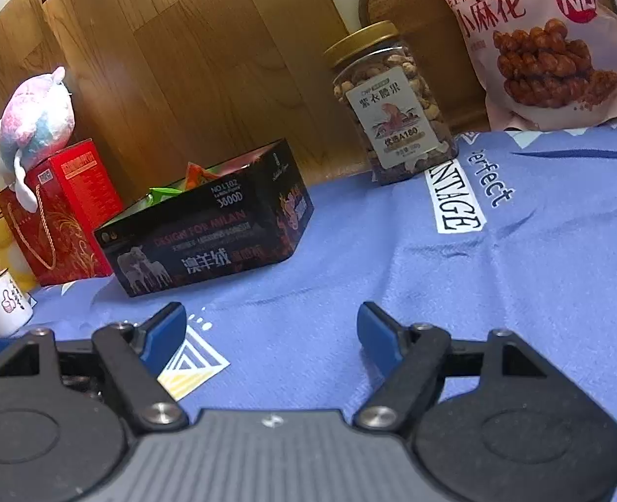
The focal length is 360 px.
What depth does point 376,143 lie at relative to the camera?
0.352 metres

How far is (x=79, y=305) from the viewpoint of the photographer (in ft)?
1.279

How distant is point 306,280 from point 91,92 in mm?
481

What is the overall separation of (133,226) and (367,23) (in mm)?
350

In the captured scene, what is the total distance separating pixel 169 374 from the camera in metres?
0.220

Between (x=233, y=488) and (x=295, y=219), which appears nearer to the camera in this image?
(x=233, y=488)

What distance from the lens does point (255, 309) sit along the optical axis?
0.816ft

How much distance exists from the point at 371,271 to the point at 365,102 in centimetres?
19.1

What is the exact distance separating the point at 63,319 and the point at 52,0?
0.509m

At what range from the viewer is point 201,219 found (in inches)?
11.86

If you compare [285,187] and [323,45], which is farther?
[323,45]

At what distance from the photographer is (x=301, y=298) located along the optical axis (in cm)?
23.8

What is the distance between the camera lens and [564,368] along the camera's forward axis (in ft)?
0.375

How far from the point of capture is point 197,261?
1.058 feet

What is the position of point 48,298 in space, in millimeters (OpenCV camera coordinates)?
(-406, 85, 471)

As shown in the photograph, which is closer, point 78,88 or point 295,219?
point 295,219

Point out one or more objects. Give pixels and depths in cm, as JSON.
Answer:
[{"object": "wooden panel", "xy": [192, 29], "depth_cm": 39.5}, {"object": "nut jar", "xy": [393, 107], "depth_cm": 32.8}, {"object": "pink snack bag", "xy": [535, 19], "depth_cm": 22.9}]

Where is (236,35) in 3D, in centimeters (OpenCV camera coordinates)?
(-8.5, -26.8, 39.6)
